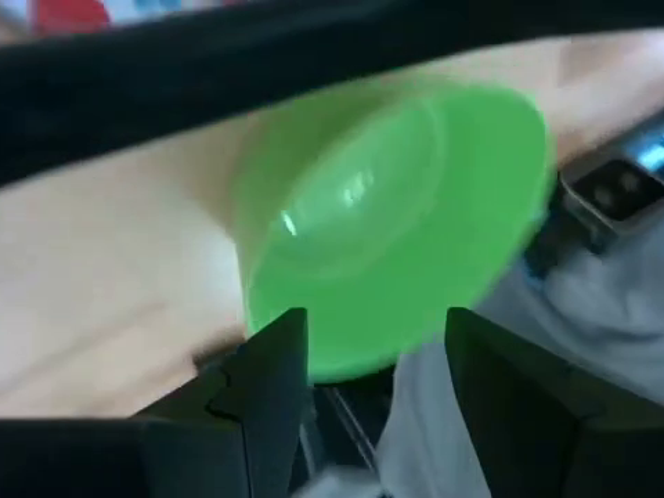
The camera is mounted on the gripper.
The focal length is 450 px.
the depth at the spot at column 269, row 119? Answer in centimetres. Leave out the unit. 15.3
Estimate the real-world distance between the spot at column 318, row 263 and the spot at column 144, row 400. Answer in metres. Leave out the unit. 0.116
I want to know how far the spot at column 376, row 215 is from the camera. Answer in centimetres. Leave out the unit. 20.1
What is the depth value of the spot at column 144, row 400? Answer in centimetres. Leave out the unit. 22.4
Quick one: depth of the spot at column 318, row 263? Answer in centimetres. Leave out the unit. 19.5
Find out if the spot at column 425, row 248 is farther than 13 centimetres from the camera Yes.
